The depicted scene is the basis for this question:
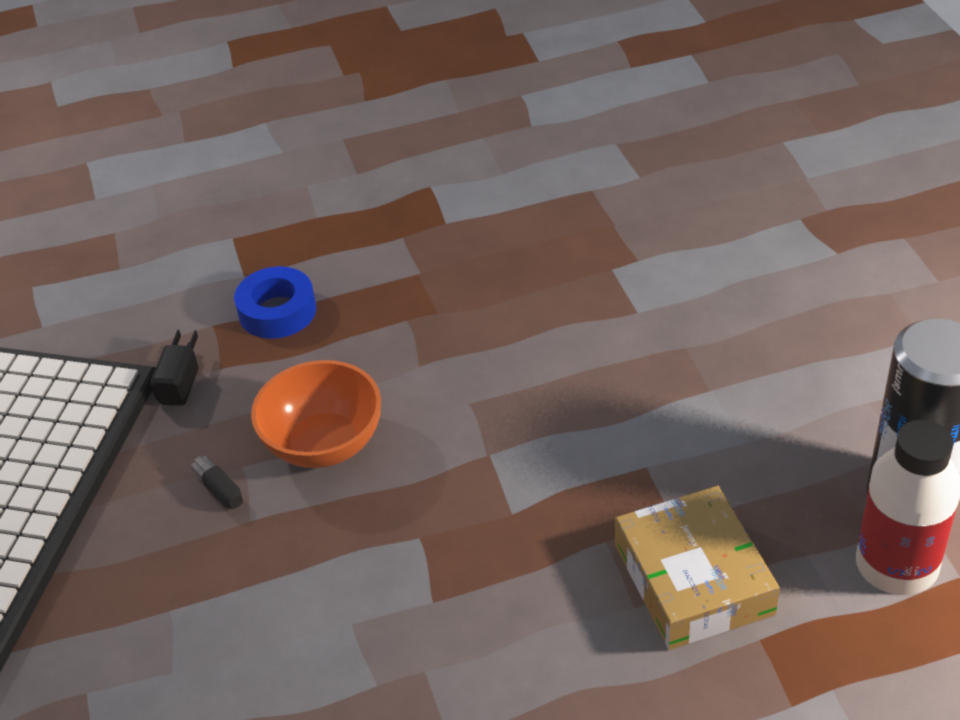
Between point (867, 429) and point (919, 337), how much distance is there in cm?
14.4

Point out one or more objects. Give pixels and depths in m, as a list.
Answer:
- charger [175, 372]: 0.985 m
- box [695, 567]: 0.838 m

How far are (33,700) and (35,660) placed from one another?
28 millimetres

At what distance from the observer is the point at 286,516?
923mm

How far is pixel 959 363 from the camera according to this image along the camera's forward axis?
0.795 meters

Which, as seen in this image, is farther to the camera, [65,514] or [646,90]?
[646,90]

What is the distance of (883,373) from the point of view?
977 mm

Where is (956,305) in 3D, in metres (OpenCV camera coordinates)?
(0.339, -0.039, 1.019)

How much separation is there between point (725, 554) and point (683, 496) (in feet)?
0.163

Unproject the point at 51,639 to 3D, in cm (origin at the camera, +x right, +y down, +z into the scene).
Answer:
(-25.9, 16.9, 86.7)

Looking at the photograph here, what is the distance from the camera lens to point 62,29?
1.365 metres

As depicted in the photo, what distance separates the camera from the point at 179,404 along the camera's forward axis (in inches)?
39.19

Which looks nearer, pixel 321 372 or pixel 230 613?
pixel 230 613

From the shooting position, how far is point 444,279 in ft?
3.527

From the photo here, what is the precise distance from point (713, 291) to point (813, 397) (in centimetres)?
12.3

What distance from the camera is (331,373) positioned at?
3.198 feet

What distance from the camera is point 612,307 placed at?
1.041 metres

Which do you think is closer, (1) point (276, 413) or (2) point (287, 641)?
(2) point (287, 641)
